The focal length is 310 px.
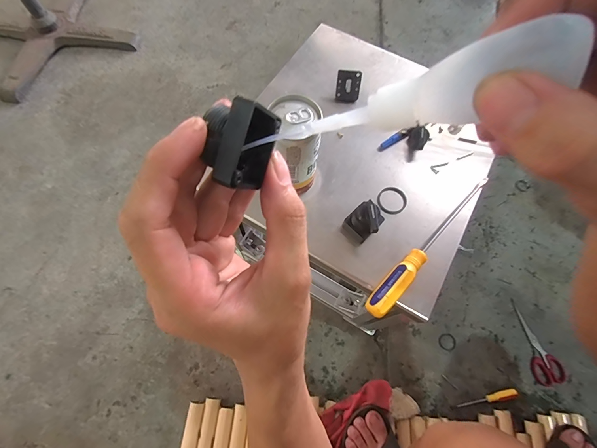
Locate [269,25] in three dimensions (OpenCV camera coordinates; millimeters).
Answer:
(-100, -675, 1048)

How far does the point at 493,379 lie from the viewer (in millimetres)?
635

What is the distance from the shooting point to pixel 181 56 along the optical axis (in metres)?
0.984

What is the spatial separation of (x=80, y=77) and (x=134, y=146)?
0.358 meters

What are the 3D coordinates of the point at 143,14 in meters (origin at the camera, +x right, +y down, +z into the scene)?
(-0.536, -0.724, 1.066)

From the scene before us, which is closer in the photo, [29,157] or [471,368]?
[471,368]

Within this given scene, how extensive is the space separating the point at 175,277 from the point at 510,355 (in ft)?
2.545

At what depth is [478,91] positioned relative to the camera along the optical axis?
3.88 inches

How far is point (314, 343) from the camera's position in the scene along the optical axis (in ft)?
2.118

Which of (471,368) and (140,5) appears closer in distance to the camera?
(471,368)

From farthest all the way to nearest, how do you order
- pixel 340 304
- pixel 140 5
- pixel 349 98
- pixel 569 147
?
pixel 140 5 > pixel 340 304 > pixel 349 98 > pixel 569 147

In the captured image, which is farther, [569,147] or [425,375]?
[425,375]

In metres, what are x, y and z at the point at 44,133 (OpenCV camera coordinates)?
(-0.712, -0.253, 0.862)

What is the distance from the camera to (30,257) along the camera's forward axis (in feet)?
2.356

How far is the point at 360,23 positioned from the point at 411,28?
0.177 meters

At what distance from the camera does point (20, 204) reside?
0.771 meters

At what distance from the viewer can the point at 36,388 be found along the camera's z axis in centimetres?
60.8

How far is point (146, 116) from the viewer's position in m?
0.888

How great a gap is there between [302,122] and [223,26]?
3.245ft

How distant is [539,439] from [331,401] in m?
0.390

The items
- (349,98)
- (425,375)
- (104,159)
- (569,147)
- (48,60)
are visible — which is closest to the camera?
(569,147)

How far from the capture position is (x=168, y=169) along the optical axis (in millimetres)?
115

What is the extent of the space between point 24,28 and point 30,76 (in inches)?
7.55
